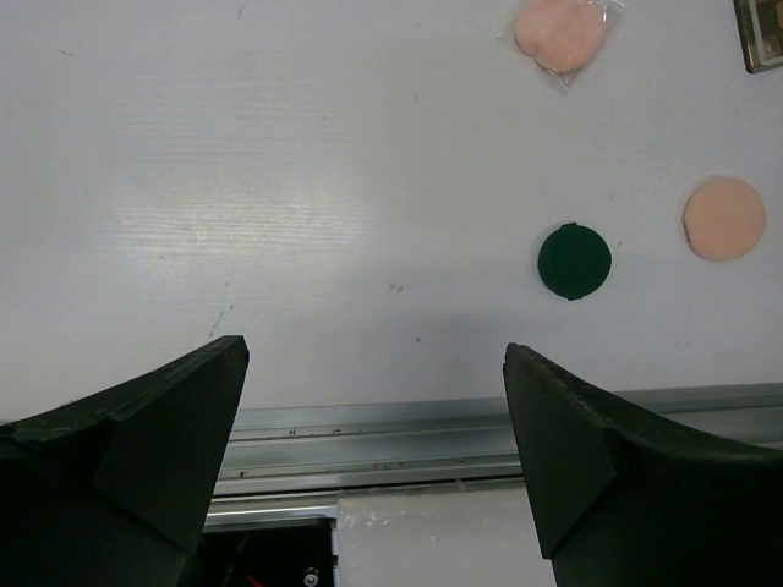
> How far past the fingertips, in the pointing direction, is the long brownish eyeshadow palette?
~27.9 centimeters
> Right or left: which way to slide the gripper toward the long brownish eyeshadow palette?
right
